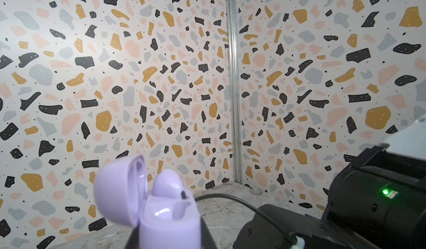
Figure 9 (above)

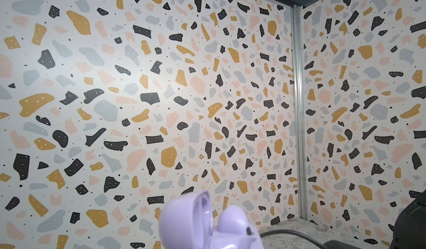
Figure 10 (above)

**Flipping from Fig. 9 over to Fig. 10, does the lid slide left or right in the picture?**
right

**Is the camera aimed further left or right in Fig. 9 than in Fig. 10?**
right

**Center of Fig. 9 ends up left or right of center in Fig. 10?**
right

